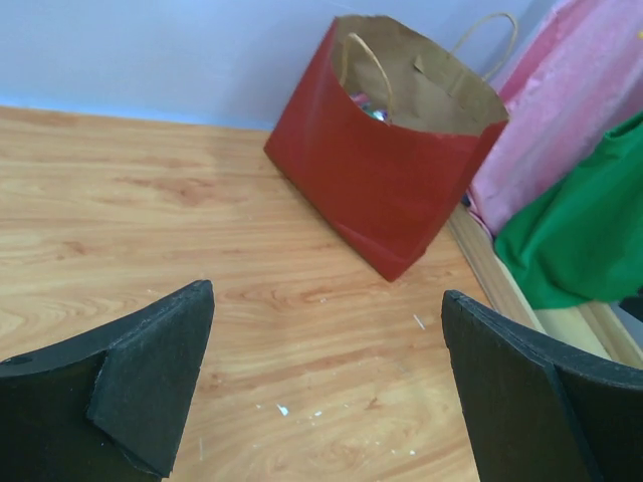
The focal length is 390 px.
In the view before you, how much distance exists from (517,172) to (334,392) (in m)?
0.480

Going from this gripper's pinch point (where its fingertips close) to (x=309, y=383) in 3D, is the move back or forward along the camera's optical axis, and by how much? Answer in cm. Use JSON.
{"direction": "forward", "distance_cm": 32.0}

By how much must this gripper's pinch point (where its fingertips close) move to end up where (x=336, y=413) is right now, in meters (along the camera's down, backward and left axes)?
(0.180, -0.312, -0.011)

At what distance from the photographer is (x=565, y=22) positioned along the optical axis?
0.528 m

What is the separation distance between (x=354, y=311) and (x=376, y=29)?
408 mm

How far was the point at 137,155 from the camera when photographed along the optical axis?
0.568 metres

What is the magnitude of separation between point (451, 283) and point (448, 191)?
0.771 ft

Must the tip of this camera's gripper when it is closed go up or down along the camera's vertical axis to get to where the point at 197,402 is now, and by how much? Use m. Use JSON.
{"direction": "down", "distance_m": 0.147}

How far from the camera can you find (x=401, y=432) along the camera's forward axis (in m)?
0.478

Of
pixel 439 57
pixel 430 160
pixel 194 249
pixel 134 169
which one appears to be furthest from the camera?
pixel 439 57

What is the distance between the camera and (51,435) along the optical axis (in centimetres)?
6.5

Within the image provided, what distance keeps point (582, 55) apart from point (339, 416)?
58.1 centimetres

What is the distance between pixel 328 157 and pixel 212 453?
1.260 feet

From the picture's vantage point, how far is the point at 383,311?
578 millimetres

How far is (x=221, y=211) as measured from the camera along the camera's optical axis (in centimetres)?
57.0

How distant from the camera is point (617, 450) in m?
0.060

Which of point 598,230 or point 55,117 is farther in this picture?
point 598,230

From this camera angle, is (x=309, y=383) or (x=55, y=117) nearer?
(x=309, y=383)

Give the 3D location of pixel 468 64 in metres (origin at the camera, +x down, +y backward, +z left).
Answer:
(-0.355, -0.769, -0.278)

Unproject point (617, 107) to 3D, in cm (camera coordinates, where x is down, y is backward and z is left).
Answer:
(-20.0, -56.7, -42.4)

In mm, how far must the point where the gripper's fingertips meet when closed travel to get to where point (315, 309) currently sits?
392

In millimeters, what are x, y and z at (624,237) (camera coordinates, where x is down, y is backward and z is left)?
(-11, -598, -458)

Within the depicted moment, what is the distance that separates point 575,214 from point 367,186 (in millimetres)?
344

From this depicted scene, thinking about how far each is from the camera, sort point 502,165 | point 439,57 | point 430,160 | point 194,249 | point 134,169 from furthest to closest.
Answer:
point 502,165
point 439,57
point 134,169
point 194,249
point 430,160

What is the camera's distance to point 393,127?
0.458 metres

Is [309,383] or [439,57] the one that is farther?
[439,57]

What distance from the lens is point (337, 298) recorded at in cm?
55.9
